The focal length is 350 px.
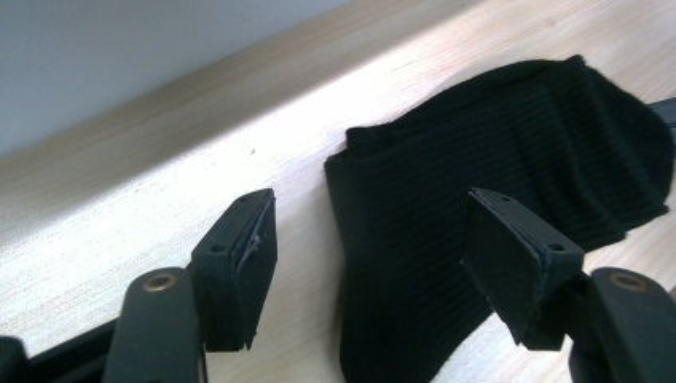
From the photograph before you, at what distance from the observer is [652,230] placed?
18.6 centimetres

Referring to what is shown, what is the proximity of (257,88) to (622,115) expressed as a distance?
156mm

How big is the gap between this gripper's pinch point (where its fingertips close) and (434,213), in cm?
2.9

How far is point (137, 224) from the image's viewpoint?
0.415ft

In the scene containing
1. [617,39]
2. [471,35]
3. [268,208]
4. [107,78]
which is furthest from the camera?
[617,39]

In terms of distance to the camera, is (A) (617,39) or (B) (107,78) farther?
(A) (617,39)

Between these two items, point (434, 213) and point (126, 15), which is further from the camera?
point (434, 213)

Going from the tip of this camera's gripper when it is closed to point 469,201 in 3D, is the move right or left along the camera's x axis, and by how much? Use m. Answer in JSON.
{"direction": "right", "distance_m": 0.027}

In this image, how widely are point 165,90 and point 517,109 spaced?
0.148 metres

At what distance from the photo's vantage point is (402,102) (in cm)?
15.9

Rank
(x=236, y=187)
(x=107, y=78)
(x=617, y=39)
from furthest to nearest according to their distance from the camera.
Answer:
(x=617, y=39) > (x=236, y=187) > (x=107, y=78)

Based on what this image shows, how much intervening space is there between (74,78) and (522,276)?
134mm

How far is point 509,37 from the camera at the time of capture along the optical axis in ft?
0.589

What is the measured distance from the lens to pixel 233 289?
68mm

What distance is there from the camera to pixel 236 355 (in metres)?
0.128

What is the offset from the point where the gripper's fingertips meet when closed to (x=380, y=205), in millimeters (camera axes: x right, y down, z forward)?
(6, -2, 17)

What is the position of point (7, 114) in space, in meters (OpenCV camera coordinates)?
(-0.097, -0.023, 0.101)

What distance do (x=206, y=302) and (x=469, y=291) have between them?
0.301 ft

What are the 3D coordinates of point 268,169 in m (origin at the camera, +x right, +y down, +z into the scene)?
(-0.028, -0.009, 0.141)

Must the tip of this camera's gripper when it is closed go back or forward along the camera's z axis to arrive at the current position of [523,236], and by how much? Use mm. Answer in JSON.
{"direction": "back", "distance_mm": 39}

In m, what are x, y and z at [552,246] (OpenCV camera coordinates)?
(0.044, 0.011, 0.070)

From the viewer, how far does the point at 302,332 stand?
135mm

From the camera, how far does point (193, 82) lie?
0.139m

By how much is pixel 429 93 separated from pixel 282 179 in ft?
0.265

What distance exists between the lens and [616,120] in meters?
0.147

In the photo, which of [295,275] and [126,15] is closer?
[126,15]

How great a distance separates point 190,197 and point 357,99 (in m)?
0.081
